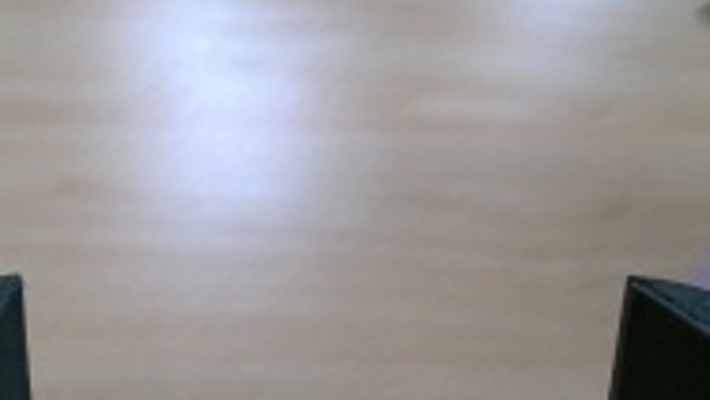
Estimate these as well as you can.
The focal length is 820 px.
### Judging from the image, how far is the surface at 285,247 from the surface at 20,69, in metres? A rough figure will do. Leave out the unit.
0.13

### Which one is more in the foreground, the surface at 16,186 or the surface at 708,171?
surface at 16,186

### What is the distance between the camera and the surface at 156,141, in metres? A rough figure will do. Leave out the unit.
0.29

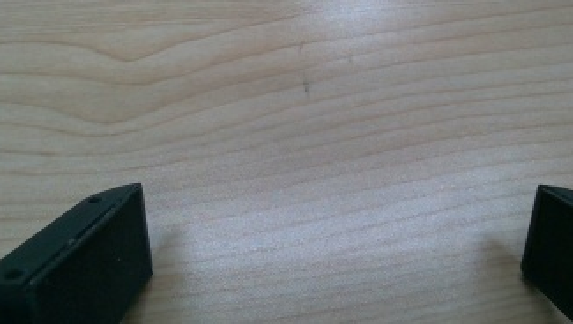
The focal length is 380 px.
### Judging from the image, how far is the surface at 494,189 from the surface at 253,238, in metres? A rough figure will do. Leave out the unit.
0.07

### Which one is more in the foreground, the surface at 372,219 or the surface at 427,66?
surface at 372,219

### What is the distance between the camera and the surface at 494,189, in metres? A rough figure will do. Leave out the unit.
0.10

